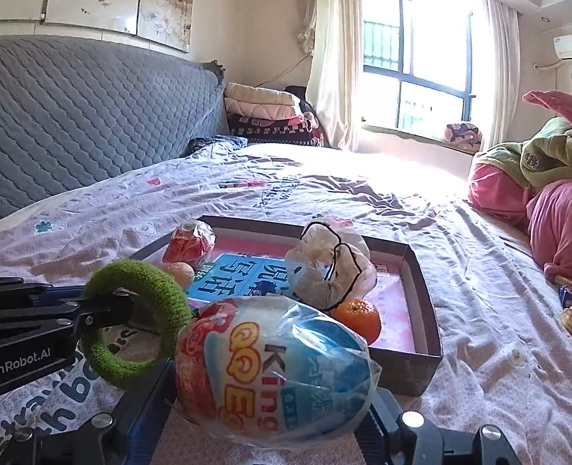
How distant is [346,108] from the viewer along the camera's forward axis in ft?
8.27

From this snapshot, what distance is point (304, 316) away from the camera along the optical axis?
3.47 inches

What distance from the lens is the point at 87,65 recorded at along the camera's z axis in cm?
70.9

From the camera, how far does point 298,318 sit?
0.09m

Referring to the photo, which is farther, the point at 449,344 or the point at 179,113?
the point at 179,113

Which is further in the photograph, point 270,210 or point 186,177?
point 186,177

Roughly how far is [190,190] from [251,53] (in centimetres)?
260.6

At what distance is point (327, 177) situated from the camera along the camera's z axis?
80.6cm

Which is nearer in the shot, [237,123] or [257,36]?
[237,123]

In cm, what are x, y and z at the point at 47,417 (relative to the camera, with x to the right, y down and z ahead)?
(-16.2, 11.8, 11.6)

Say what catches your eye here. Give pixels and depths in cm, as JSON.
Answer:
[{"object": "big wrapped toy egg", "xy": [275, 371], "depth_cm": 7.1}, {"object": "grey quilted headboard", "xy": [48, 134], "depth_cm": 59.8}]

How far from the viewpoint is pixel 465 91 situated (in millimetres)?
2833

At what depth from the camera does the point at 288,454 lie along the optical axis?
0.426 feet

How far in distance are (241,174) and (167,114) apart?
709 millimetres

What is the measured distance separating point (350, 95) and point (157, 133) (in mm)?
1959

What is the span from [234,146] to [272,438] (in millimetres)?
1554

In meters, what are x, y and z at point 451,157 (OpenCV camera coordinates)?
(1.701, -0.845, 2.603)

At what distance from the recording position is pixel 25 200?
53.9 cm
